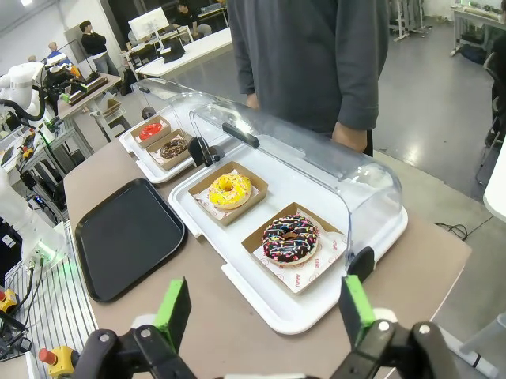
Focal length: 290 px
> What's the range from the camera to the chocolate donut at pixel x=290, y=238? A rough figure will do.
approximately 18 inches
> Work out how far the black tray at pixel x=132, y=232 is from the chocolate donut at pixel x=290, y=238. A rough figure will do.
approximately 15 inches
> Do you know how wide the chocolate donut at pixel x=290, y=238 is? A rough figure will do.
approximately 4 inches
